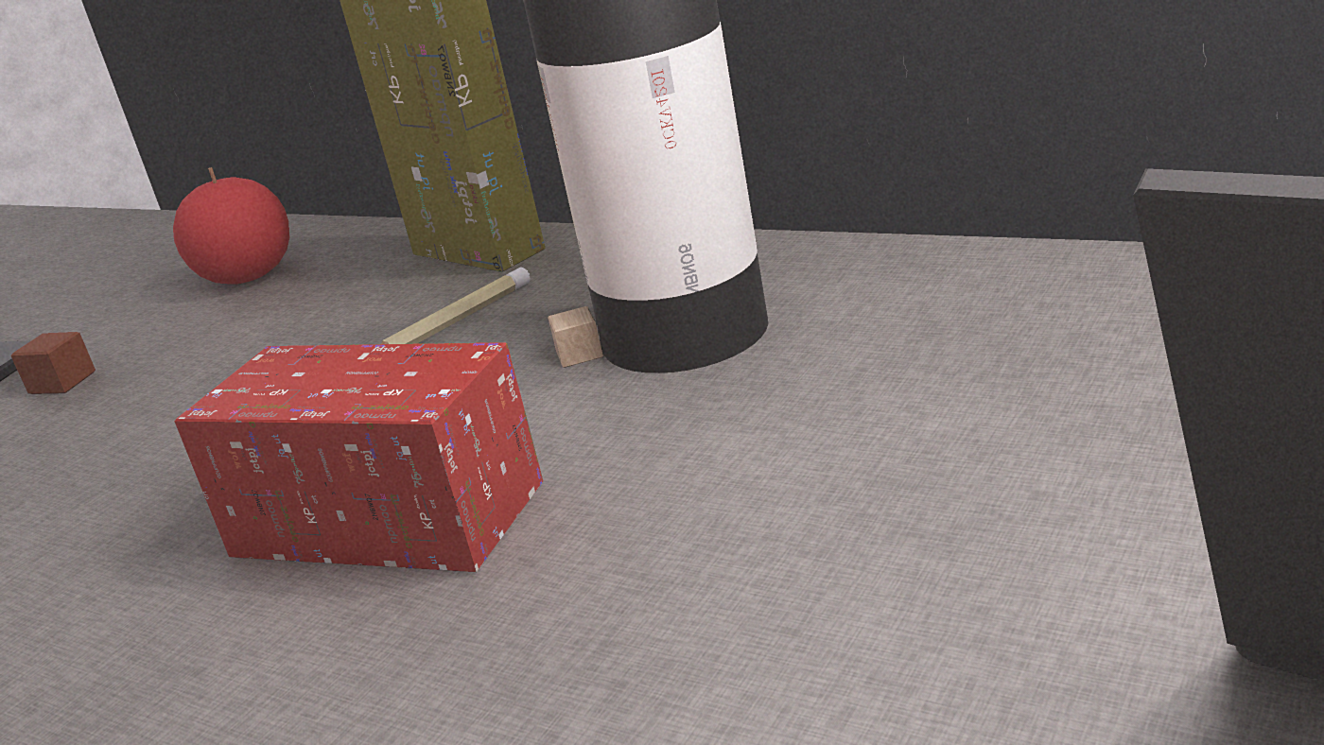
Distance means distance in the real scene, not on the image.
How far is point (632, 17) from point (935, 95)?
39.4cm

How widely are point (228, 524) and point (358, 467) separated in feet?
0.268

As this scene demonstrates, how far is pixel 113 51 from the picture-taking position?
1319mm

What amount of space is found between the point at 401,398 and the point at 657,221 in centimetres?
16.1

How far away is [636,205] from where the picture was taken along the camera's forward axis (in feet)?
1.956

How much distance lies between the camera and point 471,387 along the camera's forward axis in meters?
0.505

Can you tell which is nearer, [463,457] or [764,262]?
[463,457]

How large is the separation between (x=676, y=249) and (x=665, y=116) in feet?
0.207

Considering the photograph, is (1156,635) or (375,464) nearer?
(1156,635)

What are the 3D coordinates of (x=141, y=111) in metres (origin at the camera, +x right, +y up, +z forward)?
(-0.543, 0.273, 1.343)

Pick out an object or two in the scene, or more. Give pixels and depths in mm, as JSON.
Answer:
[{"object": "box", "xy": [365, 454], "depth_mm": 497}]

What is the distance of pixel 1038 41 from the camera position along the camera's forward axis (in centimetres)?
84.0

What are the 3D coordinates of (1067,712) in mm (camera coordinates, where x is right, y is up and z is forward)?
(121, -102, 384)

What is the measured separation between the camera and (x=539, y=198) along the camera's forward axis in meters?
1.122

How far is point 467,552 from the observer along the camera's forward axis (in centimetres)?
50.4

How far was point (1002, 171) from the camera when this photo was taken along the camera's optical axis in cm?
89.5

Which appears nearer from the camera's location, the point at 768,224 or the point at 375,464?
the point at 375,464

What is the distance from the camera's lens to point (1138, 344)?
57.4 centimetres
